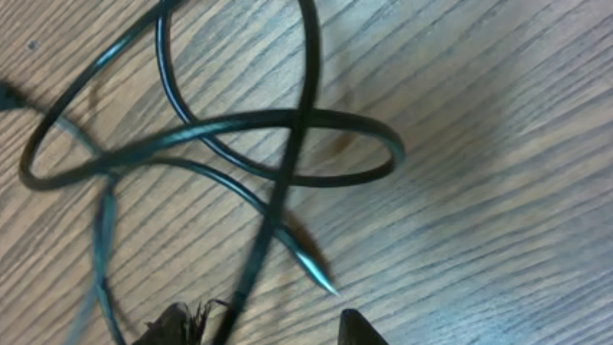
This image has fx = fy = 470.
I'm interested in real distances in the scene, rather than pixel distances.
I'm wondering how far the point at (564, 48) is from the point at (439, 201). 8.0 centimetres
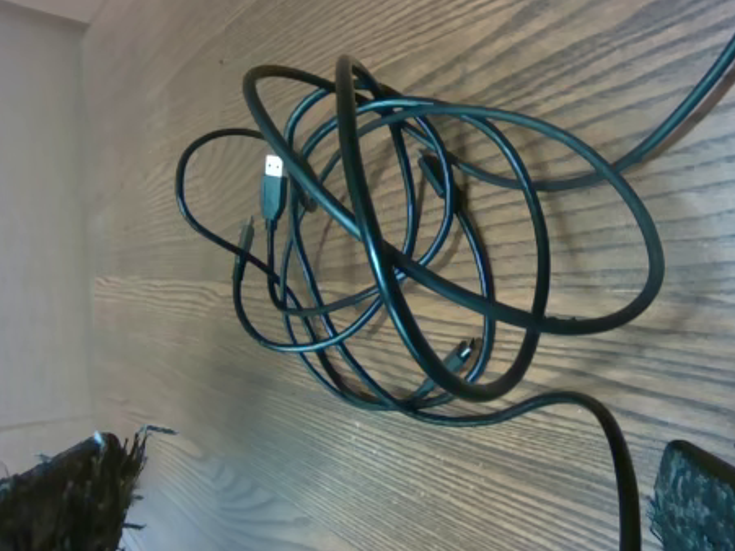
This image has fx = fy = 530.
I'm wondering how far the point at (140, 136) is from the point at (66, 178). 30.8 centimetres
